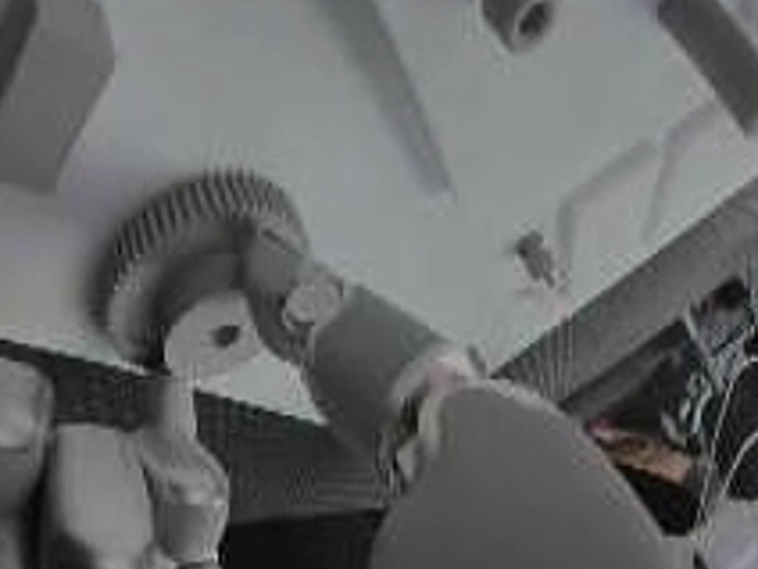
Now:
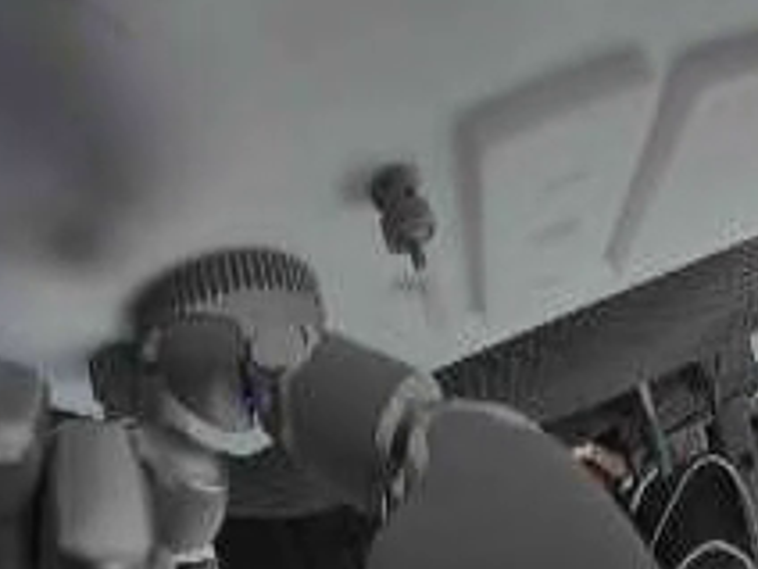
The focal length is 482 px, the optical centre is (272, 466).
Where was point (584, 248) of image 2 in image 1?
[627, 240]
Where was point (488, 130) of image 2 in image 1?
[577, 205]
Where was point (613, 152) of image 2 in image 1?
[640, 189]
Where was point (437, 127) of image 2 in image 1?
[552, 209]
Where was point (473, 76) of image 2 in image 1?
[571, 183]
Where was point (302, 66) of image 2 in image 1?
[501, 202]
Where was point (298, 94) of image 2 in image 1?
[496, 214]
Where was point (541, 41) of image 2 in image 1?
[602, 157]
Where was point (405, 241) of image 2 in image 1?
[542, 274]
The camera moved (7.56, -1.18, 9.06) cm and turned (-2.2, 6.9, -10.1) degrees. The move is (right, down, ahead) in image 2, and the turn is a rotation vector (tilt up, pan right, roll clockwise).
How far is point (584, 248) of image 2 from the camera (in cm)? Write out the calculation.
Match in image 1: (627, 240)
Lens distortion: too large to triangulate
Depth ≈ 16.0 cm
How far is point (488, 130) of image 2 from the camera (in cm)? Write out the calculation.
Match in image 1: (577, 205)
Lens distortion: too large to triangulate
Depth ≈ 9.8 cm
